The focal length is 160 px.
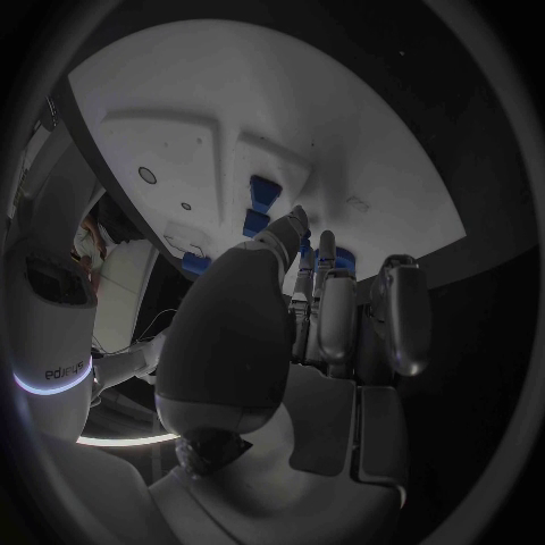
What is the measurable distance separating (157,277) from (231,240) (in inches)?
63.49

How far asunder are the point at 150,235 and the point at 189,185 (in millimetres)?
297

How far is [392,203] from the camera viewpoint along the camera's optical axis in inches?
3.95

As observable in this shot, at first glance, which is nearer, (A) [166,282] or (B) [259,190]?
(B) [259,190]

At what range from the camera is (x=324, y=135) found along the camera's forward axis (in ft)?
0.252

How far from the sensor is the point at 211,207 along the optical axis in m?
0.147

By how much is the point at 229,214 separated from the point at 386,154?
153mm

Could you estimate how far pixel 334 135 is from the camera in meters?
0.075

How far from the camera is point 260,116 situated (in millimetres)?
74

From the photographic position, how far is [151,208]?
181 mm

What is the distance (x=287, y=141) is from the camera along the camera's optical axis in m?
0.086

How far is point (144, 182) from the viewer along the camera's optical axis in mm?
122

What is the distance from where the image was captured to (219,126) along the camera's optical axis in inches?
3.23

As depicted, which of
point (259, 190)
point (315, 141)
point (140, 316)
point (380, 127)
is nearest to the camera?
point (380, 127)

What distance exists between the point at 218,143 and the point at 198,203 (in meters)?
0.068

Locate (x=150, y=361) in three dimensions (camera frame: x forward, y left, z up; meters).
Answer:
(0.489, 0.522, -0.294)

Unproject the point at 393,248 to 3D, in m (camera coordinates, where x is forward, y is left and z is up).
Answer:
(0.146, -0.133, 0.023)

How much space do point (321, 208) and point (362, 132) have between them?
67 mm

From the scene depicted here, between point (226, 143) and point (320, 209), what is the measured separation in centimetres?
8.9

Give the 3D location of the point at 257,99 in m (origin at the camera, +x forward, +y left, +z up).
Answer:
(0.066, 0.010, 0.078)

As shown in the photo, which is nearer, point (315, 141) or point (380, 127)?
point (380, 127)

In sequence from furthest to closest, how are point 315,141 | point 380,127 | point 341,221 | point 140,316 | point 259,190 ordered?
point 140,316
point 341,221
point 259,190
point 315,141
point 380,127
